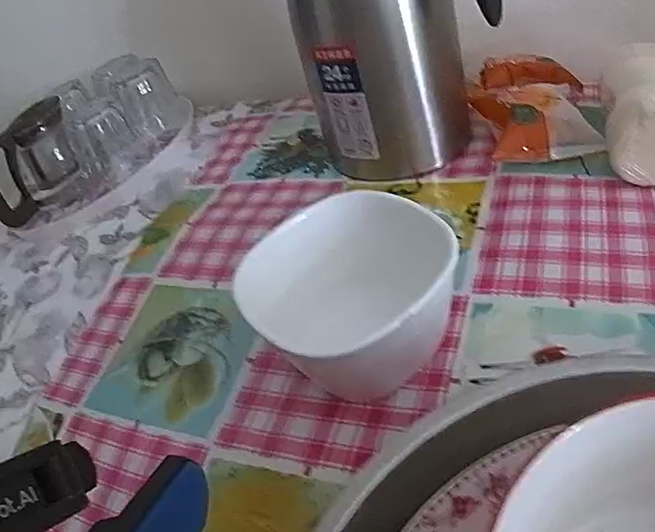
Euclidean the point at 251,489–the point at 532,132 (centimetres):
31
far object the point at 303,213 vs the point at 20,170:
point at 20,170
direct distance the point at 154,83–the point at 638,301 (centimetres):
55
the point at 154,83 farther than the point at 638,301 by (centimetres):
31
